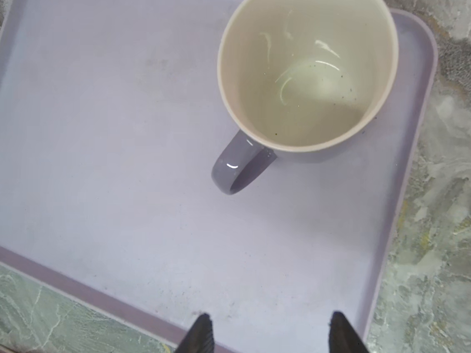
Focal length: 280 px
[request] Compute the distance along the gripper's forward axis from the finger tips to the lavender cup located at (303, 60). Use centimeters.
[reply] 16.2 centimetres
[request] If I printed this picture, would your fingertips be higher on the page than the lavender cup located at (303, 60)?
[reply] No
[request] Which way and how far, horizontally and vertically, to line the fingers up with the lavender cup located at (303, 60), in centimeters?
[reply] Right: 2.9 centimetres, up: 6.1 centimetres
